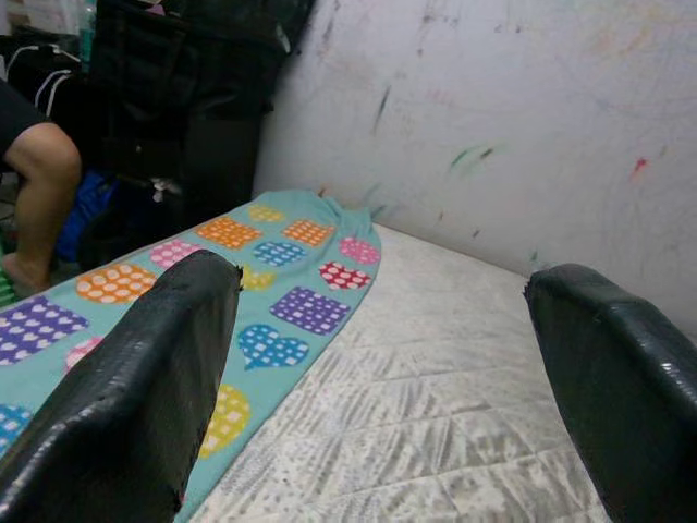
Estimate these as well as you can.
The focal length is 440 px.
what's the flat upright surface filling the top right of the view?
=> a marked-up white wall
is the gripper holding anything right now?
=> nothing, it's empty
What's the distance to the surface at (x=398, y=417) from the camera position, in metres? Answer in a sentence.
=> I'd estimate 0.68 metres.
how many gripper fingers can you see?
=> There are two gripper fingers in view.
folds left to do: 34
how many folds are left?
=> 34 folds
